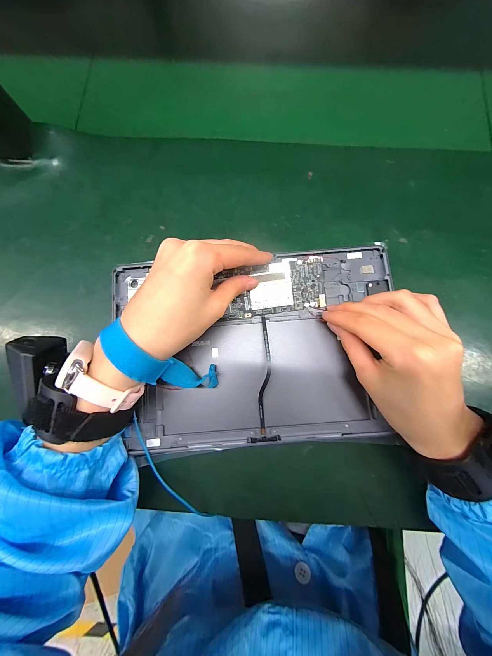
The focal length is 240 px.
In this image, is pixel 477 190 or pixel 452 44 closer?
pixel 477 190

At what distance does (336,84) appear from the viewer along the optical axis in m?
0.331

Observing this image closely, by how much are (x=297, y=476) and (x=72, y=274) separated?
308 mm

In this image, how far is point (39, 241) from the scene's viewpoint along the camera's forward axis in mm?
259

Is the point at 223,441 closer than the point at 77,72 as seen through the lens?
Yes

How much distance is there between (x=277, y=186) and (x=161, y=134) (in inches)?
6.15

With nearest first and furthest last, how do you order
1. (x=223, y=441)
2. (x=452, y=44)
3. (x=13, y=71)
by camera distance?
(x=223, y=441)
(x=13, y=71)
(x=452, y=44)

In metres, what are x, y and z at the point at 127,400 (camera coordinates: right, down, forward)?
(-0.081, 0.049, 0.164)

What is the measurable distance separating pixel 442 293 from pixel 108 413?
0.318 metres

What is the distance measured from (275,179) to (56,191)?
0.249m

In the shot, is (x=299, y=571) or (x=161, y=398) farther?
(x=299, y=571)

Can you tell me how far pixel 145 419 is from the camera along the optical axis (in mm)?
209

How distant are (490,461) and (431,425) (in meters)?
0.045

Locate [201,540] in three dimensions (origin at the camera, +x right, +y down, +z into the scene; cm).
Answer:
(-5.9, 28.2, 32.2)

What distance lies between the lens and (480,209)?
0.867 feet

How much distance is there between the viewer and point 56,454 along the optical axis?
15.6 centimetres

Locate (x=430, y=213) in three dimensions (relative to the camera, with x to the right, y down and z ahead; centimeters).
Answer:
(19.9, -12.4, 25.8)

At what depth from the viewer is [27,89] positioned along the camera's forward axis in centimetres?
25.4

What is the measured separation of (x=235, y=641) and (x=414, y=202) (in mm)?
432

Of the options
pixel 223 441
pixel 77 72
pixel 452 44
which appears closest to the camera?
pixel 223 441

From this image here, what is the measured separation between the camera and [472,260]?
253mm

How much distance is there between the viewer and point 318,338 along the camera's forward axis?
21.9 cm

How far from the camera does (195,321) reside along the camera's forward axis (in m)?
0.161
